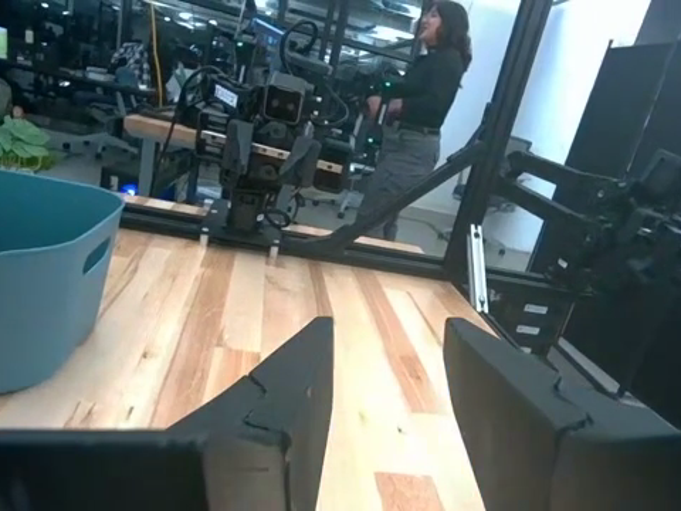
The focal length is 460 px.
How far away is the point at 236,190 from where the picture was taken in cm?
69.5

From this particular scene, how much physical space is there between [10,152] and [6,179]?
0.179 meters

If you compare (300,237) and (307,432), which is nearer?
(307,432)

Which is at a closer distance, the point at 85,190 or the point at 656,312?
the point at 85,190

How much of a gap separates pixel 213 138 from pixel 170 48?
3.999 m

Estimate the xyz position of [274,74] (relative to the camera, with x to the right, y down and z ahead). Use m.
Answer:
(-0.079, -0.218, 0.557)

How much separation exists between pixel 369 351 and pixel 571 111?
390.2cm

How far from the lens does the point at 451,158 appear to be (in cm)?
72.5

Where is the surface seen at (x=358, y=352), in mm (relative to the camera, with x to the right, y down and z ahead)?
(20, 107, 504)

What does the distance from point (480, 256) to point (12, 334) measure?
623 mm

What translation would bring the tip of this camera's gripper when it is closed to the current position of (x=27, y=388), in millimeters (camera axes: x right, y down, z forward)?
(-246, 79, 234)

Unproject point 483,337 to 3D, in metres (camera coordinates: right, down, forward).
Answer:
(0.029, 0.017, 0.092)

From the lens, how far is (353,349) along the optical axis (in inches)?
19.88

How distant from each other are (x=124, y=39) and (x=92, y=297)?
14.281 ft

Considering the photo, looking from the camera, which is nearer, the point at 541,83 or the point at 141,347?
the point at 141,347

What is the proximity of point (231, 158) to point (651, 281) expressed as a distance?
0.700 metres

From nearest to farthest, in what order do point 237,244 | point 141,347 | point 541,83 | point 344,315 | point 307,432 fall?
point 307,432
point 141,347
point 344,315
point 237,244
point 541,83

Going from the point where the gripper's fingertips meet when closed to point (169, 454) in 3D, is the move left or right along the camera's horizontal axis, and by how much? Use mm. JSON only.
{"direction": "left", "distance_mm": 26}

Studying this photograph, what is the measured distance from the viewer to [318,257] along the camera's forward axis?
754mm

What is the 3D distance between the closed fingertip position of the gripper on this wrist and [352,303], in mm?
519

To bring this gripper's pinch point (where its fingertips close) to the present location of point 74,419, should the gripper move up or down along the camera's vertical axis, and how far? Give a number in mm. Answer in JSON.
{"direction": "down", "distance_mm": 96}

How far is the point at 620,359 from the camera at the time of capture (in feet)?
7.745

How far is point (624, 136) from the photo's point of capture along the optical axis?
251.5 centimetres

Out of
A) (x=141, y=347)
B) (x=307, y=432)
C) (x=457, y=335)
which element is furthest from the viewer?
(x=141, y=347)

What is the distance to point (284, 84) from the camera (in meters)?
0.547

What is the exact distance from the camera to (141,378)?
1.261 ft

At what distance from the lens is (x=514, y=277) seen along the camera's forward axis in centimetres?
83.3
